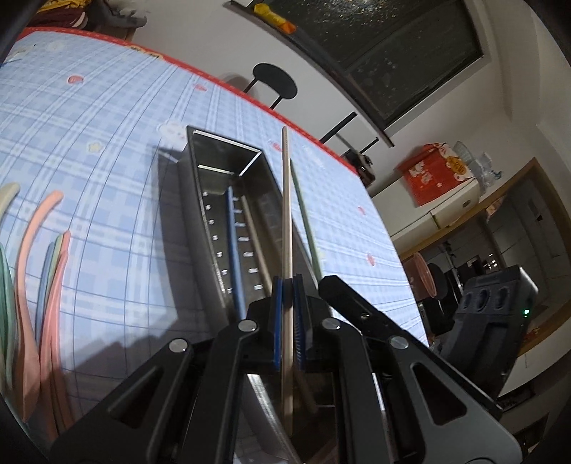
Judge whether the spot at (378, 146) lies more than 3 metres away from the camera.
no
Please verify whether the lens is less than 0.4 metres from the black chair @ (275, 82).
no
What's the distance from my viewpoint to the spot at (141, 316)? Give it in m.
0.110
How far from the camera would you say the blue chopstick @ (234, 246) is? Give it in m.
0.191
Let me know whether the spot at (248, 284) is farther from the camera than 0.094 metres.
yes
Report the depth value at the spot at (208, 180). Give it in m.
0.217
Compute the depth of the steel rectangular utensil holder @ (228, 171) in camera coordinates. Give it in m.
0.245
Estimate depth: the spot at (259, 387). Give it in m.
0.098
